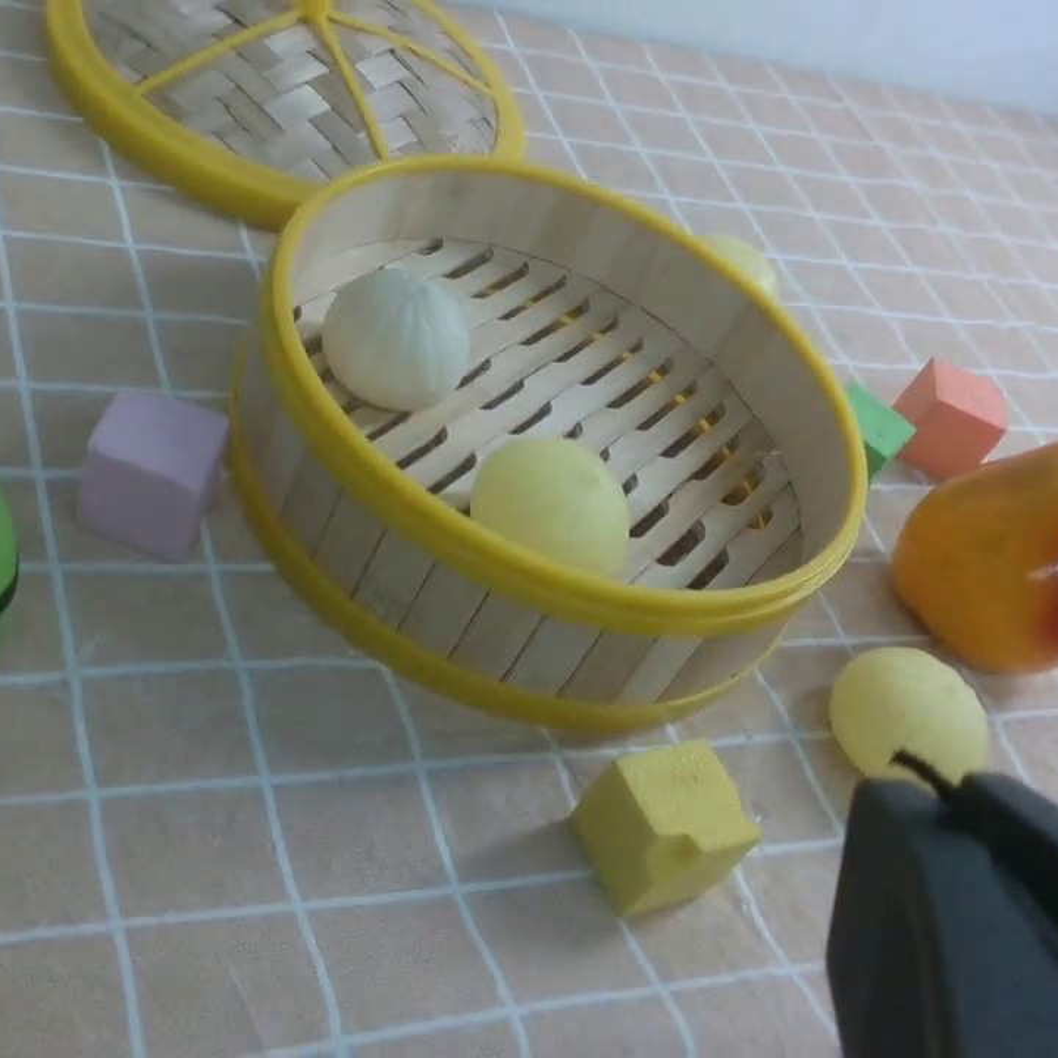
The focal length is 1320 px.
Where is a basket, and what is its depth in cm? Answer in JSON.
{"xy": [637, 354], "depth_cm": 53.4}
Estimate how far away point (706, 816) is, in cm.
37.5
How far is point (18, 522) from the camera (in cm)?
40.2
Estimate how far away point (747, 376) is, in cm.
53.3
